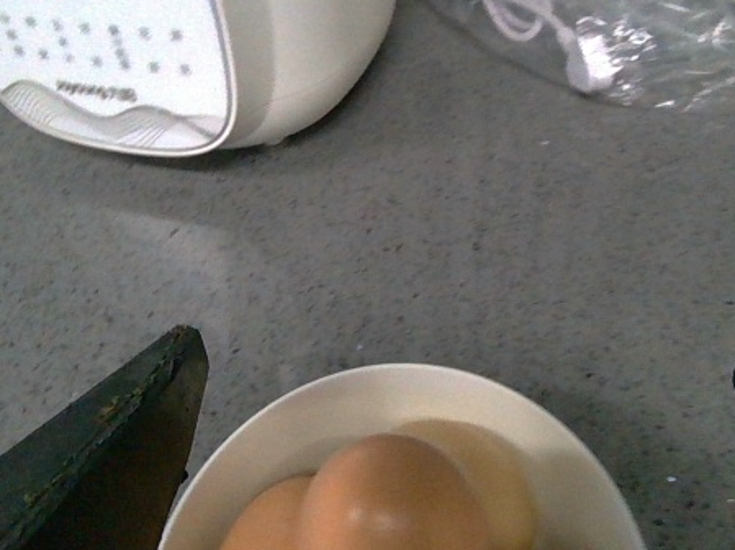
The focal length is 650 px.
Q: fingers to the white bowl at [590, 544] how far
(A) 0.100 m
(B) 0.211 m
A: A
